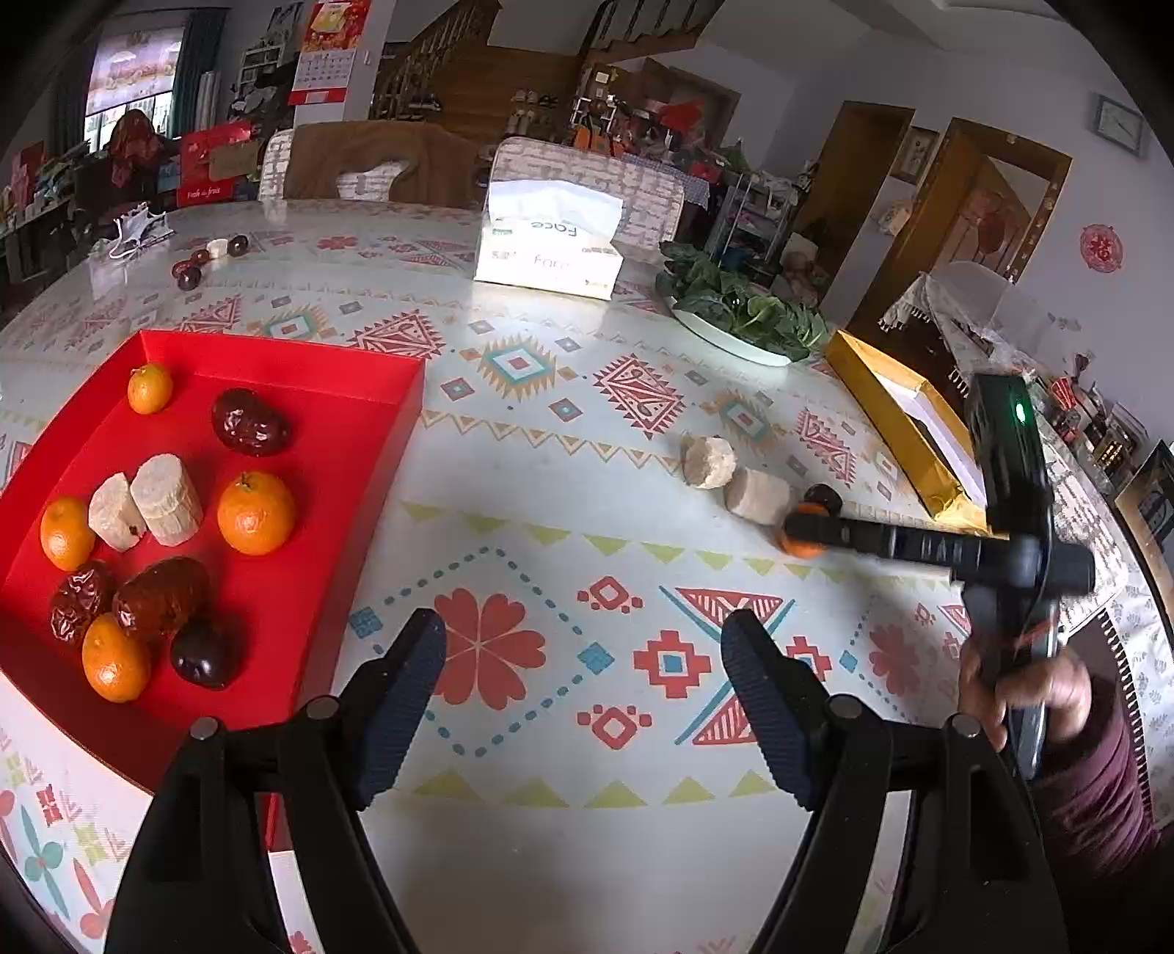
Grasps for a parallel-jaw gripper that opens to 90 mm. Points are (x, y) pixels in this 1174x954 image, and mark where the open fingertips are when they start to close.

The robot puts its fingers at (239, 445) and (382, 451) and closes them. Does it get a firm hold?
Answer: No

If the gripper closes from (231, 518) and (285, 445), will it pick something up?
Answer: No

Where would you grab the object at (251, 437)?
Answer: [[208, 480], [280, 394]]

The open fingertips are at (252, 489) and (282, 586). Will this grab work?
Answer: Yes

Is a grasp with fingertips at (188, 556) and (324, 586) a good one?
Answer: No

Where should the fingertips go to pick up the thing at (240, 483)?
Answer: [[238, 586], [288, 484]]

